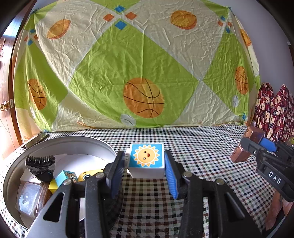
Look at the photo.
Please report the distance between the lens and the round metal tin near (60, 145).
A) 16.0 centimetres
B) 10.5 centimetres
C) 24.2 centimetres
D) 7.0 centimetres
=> C)
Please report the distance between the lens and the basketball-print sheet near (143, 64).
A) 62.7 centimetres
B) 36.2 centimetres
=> B)
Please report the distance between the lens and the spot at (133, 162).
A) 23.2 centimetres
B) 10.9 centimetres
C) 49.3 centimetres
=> B)
